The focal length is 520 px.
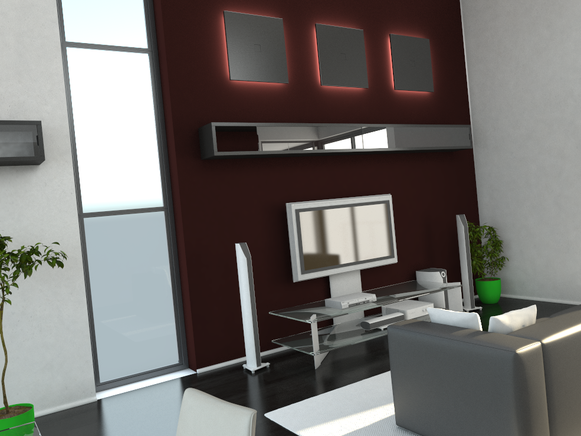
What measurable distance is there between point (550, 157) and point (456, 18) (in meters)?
2.31

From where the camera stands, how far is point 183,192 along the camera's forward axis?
4870 mm

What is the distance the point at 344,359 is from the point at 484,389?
7.48 feet

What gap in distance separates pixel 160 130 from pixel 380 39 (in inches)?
117

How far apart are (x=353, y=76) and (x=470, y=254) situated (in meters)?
2.92

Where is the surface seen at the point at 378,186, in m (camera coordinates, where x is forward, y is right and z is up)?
(6.18, 1.04, 0.37)

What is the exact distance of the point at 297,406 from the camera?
12.5 ft

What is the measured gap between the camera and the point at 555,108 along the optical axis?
6.11m

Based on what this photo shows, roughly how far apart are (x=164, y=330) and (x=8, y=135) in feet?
7.17

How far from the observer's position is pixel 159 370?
193 inches

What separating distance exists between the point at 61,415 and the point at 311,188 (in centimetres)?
314

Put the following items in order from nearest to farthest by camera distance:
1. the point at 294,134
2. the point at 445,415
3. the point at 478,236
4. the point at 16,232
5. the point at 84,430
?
the point at 445,415, the point at 84,430, the point at 16,232, the point at 294,134, the point at 478,236

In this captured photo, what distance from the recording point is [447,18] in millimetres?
6939

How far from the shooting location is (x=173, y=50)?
16.0 ft

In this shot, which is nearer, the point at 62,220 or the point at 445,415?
the point at 445,415

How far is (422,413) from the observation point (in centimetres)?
305

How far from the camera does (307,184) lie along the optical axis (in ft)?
18.5

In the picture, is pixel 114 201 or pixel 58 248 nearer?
pixel 58 248

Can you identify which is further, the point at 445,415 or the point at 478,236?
the point at 478,236

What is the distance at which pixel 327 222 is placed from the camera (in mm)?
5509

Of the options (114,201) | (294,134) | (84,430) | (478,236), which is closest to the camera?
(84,430)

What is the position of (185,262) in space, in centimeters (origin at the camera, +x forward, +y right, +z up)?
(488, -98, -41)

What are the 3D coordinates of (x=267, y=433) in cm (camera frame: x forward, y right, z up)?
(342, -15, -140)
